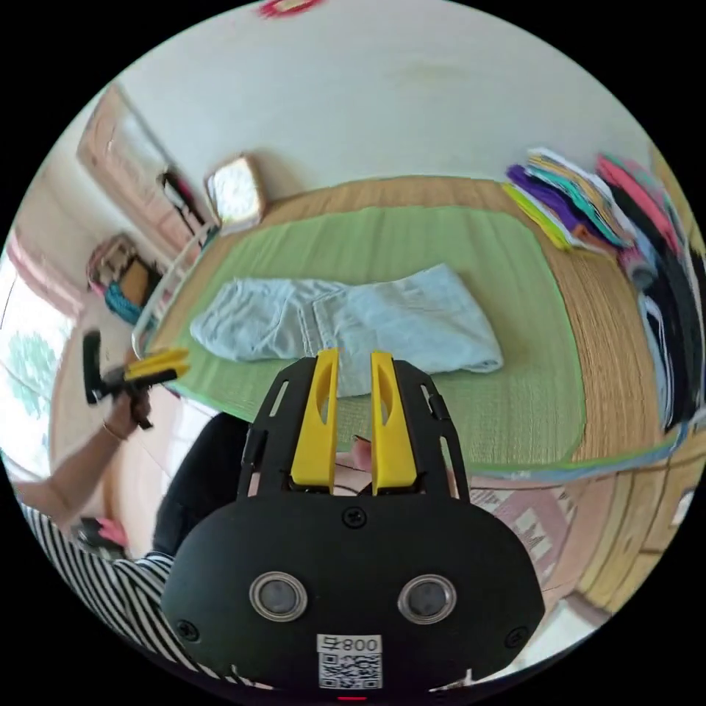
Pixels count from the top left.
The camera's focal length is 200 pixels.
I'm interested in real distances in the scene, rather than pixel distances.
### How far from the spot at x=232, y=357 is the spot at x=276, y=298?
About 18.4 cm.

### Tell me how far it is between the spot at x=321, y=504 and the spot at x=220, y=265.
About 90.2 cm.

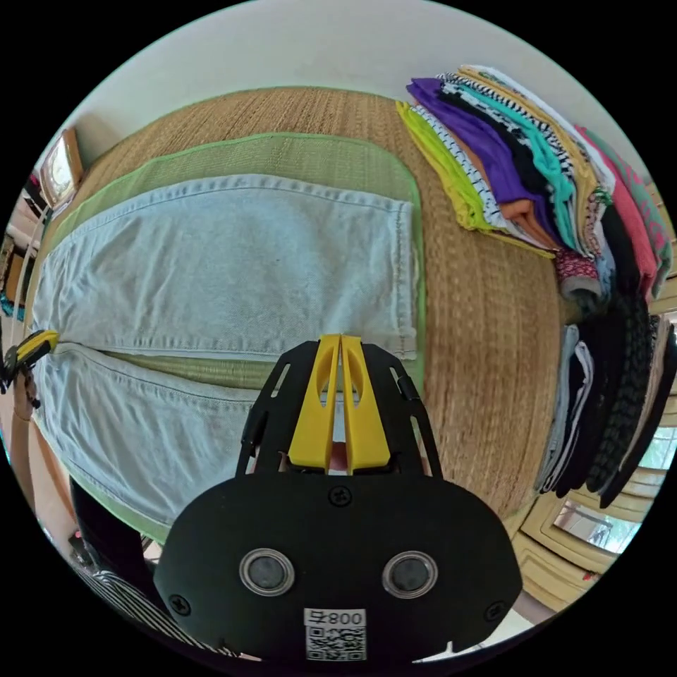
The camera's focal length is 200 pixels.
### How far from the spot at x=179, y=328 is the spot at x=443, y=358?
About 32.4 cm.

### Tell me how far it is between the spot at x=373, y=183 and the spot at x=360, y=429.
About 31.1 cm.

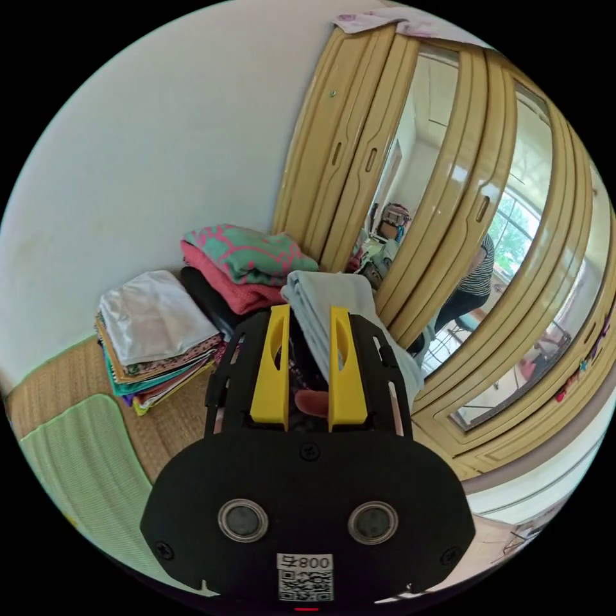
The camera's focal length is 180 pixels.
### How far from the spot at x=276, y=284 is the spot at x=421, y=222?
About 48.8 cm.

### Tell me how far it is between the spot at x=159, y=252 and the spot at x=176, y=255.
About 7.9 cm.

